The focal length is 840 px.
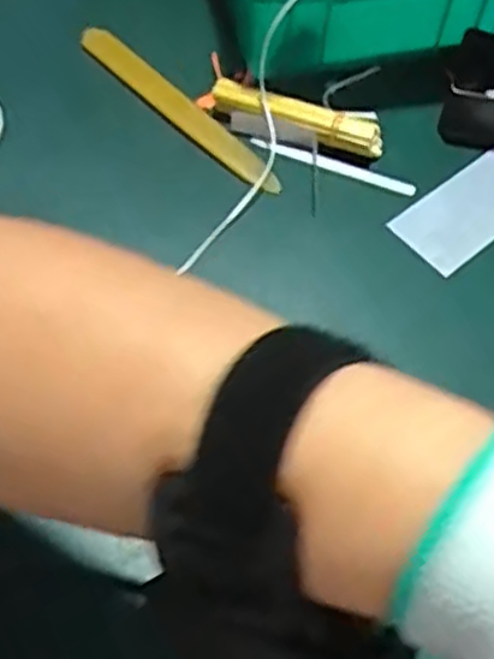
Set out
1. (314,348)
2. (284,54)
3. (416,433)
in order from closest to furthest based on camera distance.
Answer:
(416,433) → (314,348) → (284,54)

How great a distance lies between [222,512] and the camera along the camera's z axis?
183mm

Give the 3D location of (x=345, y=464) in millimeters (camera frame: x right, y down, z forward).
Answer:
(20, 26, 167)

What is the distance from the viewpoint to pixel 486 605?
15.0cm

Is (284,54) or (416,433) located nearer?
(416,433)

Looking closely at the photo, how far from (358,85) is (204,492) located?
385 mm

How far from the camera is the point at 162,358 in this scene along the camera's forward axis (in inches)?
7.71

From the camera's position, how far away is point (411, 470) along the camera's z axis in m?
0.163

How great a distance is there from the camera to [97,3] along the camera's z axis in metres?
0.553

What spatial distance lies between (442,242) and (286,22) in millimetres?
148

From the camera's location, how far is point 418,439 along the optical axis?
16.7 cm

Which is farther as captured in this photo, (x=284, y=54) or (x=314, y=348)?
(x=284, y=54)

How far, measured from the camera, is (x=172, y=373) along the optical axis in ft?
0.637

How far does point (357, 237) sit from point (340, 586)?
29.5cm

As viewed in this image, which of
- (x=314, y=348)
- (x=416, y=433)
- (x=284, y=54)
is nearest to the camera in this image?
(x=416, y=433)

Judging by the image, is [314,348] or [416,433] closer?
[416,433]

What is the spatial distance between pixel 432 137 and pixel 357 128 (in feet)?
0.158

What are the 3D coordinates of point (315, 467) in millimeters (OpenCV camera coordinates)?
(14, 27, 171)

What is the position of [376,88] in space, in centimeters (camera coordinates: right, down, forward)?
(8.2, -15.1, 51.5)

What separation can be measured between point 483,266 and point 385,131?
0.330 feet

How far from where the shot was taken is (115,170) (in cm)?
52.5

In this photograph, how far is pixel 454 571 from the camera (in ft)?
0.501
